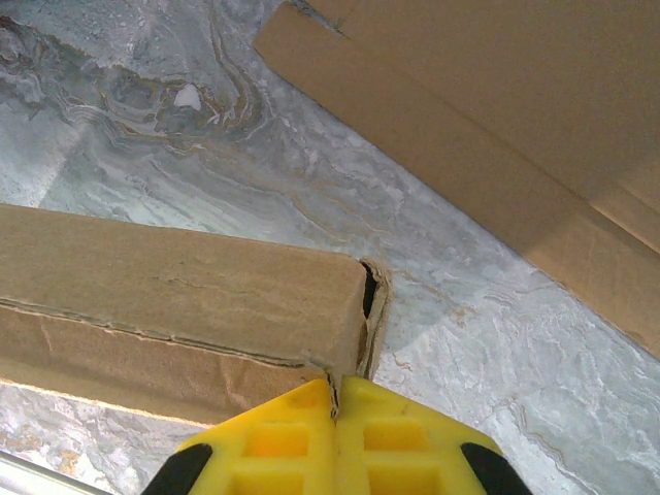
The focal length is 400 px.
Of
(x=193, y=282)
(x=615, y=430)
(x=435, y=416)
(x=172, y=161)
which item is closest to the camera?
(x=435, y=416)

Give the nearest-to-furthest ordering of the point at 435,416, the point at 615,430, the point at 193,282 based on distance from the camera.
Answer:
the point at 435,416 → the point at 193,282 → the point at 615,430

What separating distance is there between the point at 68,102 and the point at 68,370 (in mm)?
285

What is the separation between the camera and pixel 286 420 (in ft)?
0.24

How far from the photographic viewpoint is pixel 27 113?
0.31 metres

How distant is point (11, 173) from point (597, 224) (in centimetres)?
42.1

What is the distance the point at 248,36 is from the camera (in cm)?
28.5

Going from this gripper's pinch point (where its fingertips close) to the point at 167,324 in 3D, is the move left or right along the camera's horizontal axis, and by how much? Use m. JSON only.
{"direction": "left", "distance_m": 0.037}

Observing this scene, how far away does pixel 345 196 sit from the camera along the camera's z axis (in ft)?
0.88

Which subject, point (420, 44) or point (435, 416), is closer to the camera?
point (435, 416)

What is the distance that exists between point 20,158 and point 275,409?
0.35 metres

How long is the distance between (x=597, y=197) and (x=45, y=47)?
0.41 meters

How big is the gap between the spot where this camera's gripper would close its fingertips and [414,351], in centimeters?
17.4

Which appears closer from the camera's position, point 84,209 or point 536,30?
point 536,30

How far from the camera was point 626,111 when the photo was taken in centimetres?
24.0

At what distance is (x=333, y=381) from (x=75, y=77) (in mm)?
340

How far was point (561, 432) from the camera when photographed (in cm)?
23.9

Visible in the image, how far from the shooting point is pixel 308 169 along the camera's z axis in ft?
0.90

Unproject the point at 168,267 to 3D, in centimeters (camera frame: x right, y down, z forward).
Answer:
(-4.3, 0.5, 10.6)

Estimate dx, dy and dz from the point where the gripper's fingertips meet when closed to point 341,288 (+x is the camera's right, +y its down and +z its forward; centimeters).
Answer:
(0.1, -2.6, 0.3)

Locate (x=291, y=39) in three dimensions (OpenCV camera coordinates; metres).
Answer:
(-0.028, -0.144, 0.278)

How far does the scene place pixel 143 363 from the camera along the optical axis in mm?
94

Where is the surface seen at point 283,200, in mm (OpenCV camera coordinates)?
(-33, -32, 275)

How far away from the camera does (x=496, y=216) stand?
0.25 m

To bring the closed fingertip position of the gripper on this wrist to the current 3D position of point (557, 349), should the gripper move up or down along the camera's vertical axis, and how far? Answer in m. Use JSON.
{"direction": "down", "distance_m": 0.026}

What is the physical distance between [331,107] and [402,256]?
0.361 ft
